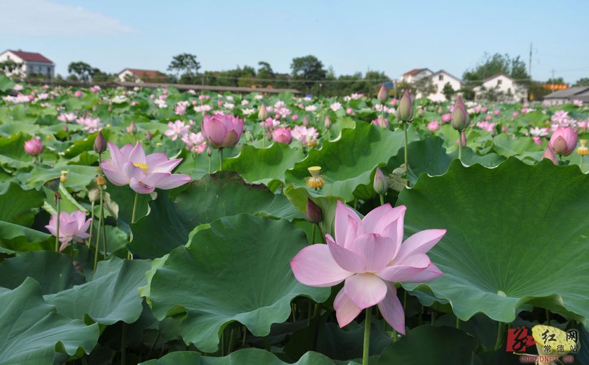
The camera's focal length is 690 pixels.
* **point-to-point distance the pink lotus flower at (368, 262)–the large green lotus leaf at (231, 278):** 0.40 m.
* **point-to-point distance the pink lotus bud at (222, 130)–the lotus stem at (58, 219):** 0.47 m.
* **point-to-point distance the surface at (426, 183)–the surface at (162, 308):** 0.61 m.
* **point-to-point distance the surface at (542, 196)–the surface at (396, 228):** 0.48 m.
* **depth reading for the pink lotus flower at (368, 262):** 1.11 m.
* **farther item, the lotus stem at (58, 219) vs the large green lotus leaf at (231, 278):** The lotus stem.
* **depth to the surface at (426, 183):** 1.48 m.
